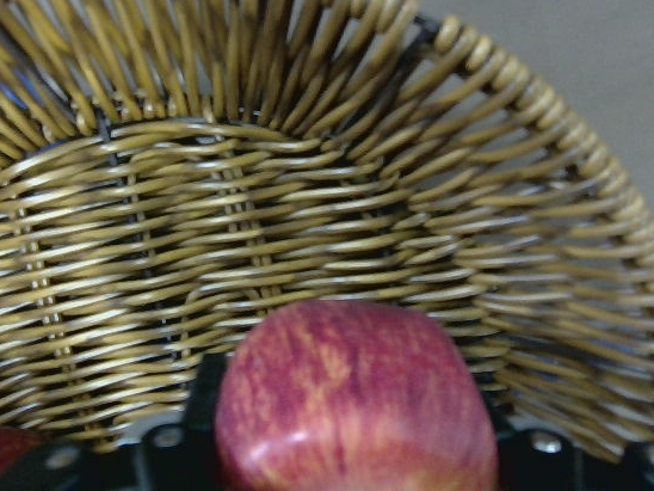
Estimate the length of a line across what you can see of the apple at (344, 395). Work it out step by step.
True size: about 5.2 cm
Opposite edges: (220, 395), (480, 395)
Size in the image = 480 - 220 = 260 px
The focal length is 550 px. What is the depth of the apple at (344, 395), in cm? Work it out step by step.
Depth = focal length * true size / size in the image = 550 * 5.2 / 260 = 11.0 cm
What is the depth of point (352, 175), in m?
0.182
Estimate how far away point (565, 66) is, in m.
0.185
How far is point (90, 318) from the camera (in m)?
0.165
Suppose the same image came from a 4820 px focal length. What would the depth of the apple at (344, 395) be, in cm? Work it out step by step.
Depth = focal length * true size / size in the image = 4820 * 5.2 / 260 = 96.4 cm
